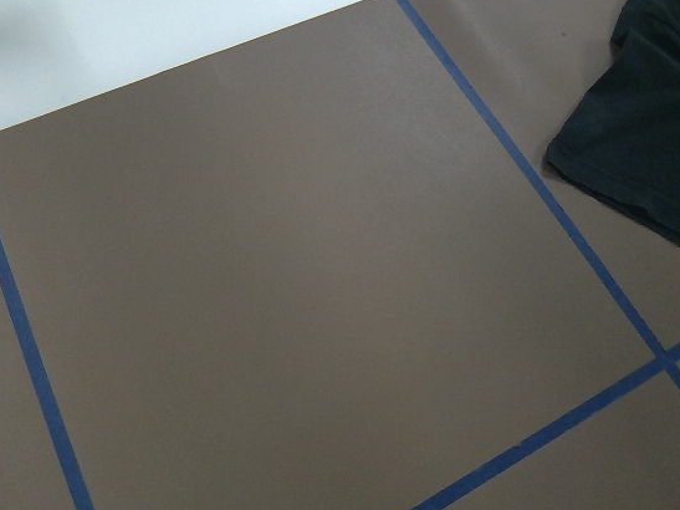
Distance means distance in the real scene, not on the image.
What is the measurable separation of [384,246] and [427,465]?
161 mm

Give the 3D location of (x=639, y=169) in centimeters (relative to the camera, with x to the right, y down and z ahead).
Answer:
(25.4, -7.2, 49.0)

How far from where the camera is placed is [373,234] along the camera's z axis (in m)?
0.453

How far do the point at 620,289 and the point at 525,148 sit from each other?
138 millimetres

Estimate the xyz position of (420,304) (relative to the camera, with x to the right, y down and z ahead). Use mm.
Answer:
(61, 37, 434)

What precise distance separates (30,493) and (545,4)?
1.935 ft

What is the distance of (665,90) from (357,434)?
41.0 cm

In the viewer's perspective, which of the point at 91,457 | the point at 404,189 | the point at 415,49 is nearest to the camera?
the point at 91,457

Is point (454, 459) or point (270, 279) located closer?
point (454, 459)

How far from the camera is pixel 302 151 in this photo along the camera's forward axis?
476 mm

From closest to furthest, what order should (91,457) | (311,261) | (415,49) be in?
(91,457)
(311,261)
(415,49)

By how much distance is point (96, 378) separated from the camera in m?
0.397

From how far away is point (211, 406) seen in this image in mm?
396

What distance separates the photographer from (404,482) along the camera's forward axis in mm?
388

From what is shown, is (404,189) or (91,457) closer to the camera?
(91,457)

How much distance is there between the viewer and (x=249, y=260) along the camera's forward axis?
437mm

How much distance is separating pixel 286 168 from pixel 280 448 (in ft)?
0.706

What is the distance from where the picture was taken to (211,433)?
0.390 meters

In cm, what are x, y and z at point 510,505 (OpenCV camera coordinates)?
(11.3, 16.6, 38.7)

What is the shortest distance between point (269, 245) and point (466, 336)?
16.3 cm

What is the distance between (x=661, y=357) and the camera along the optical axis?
433 mm

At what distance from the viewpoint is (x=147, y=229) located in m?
0.441

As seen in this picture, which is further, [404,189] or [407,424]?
[404,189]
